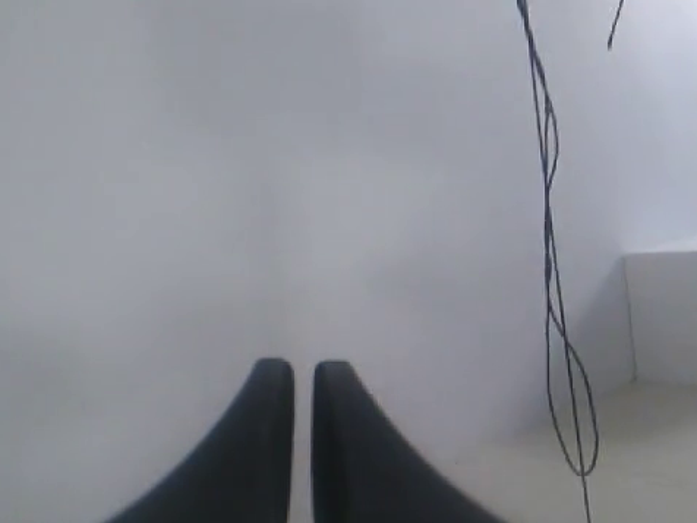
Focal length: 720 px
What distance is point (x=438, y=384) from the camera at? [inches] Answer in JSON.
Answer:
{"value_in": 39.8}
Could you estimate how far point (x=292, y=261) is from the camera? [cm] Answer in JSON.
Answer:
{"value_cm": 82.1}
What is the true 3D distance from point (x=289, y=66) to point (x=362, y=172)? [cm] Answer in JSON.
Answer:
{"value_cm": 16.2}
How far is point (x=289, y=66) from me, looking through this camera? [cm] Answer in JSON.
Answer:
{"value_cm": 81.0}
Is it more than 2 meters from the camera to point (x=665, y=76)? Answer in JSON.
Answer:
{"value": false}
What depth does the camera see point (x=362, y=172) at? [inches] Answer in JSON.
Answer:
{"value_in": 35.2}
